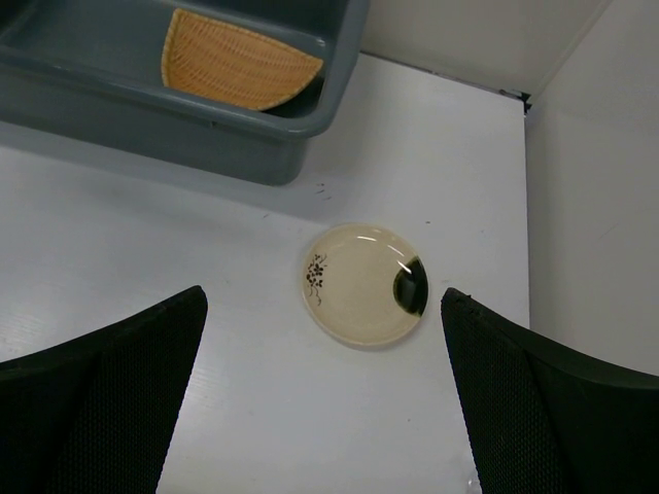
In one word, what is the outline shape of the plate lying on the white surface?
Round

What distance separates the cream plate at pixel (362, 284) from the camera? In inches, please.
roughly 18.7 in

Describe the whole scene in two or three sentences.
A robot gripper's two dark fingers reach in from the lower corners over a white surface holding a cream plate with a dark patch and a small dark plant design. At the upper left is a grey plastic bin with an orange-tan woven item inside. Pale panels stand along the back and right side.

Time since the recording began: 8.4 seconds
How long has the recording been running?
8.4 seconds

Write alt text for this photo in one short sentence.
A cream plate with a dark patch and a small plant design sits on a white surface near a grey bin.

